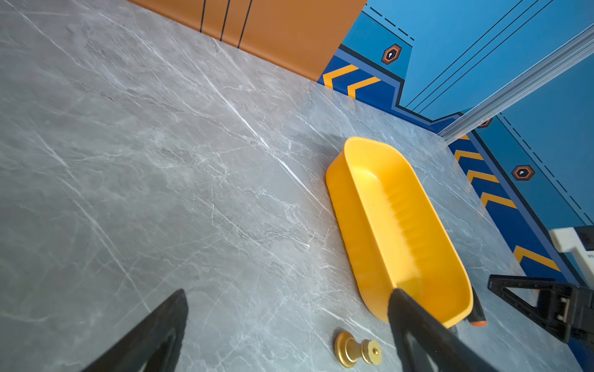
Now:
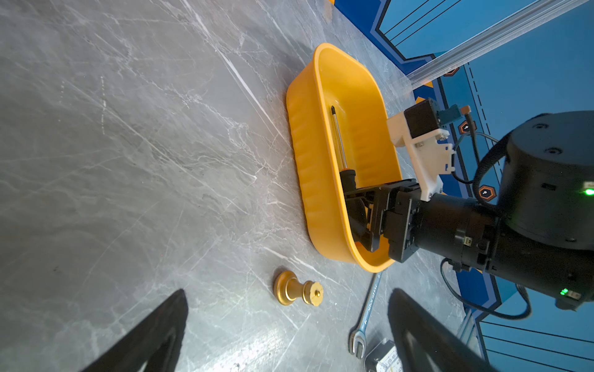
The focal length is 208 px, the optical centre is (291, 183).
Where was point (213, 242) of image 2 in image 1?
[281, 301]
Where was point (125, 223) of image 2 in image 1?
[224, 285]
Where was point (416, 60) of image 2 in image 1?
[443, 119]
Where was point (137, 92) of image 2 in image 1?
[230, 195]
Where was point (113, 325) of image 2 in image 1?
[218, 366]
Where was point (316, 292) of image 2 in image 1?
[374, 350]
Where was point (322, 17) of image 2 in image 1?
[347, 111]
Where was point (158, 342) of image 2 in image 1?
on the gripper
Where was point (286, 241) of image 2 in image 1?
[340, 302]
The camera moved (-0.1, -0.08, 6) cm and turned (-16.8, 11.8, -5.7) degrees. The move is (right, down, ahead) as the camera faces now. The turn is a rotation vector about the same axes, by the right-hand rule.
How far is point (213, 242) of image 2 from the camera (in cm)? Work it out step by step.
In image 1: (281, 301)
Lens distortion: small, but non-square pixels can throw off triangulation
Depth by eye ≈ 17.3 cm
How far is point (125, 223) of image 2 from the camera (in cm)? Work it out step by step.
In image 1: (224, 285)
Lens distortion: small, but non-square pixels can throw off triangulation
Depth by eye ≈ 13.8 cm
